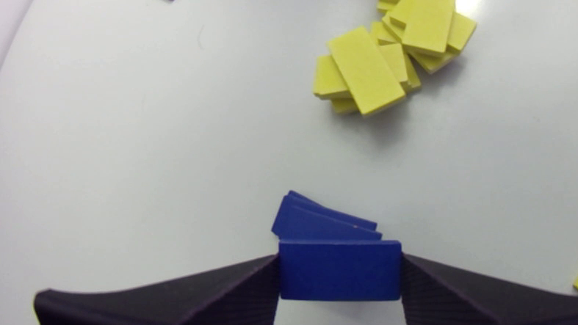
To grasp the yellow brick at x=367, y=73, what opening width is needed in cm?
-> 2.0 centimeters
